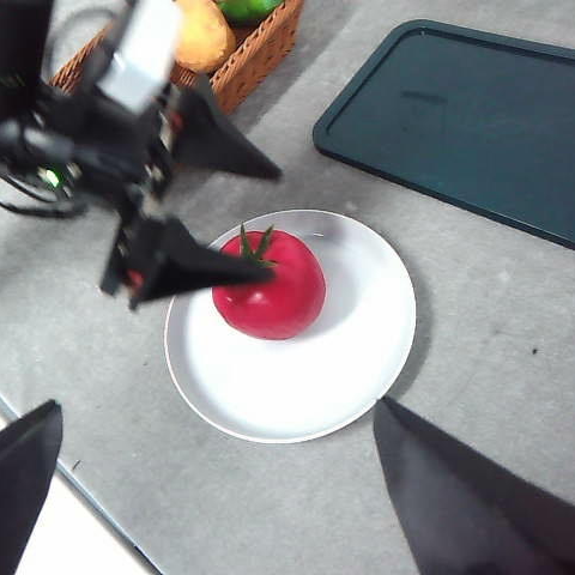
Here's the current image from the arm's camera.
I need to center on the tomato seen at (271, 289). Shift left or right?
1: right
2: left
1: right
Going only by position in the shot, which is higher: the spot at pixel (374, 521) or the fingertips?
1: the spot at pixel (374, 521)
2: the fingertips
2: the fingertips
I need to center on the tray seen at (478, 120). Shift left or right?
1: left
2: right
2: right
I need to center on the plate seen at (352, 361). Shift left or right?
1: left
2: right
2: right
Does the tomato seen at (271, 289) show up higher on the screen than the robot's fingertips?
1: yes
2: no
1: yes
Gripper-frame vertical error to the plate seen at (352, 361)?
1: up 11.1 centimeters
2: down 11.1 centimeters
2: down 11.1 centimeters
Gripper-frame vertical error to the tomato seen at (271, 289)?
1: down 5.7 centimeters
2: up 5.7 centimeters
1: down 5.7 centimeters
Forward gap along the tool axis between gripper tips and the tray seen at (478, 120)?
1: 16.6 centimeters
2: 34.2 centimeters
2: 34.2 centimeters
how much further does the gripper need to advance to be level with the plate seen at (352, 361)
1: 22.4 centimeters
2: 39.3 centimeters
1: 22.4 centimeters
